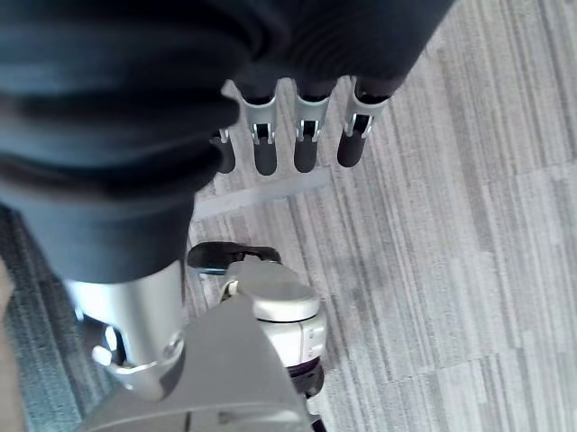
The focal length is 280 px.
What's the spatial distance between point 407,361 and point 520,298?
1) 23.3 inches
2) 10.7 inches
2

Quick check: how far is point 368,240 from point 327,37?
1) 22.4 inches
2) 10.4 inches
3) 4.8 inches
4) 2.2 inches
1

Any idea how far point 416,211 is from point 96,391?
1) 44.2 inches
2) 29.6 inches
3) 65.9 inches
2

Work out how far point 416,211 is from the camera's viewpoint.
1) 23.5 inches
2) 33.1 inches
1

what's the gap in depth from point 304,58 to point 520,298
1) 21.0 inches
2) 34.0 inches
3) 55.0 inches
1

